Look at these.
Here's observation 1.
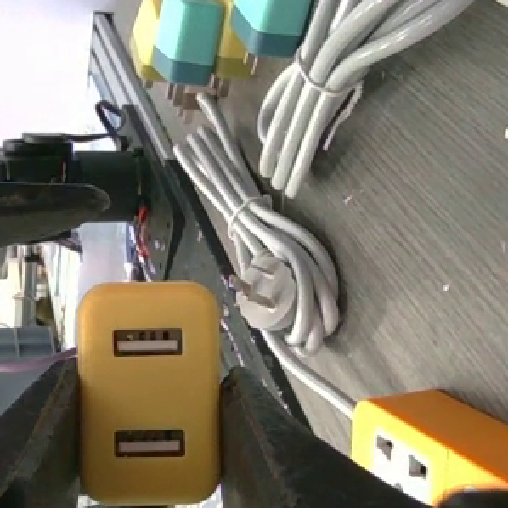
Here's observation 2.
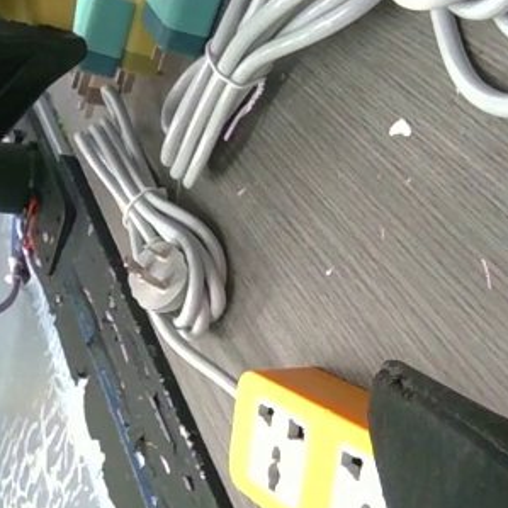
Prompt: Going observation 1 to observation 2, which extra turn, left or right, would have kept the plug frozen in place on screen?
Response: left

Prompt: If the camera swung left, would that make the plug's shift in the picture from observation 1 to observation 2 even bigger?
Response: no

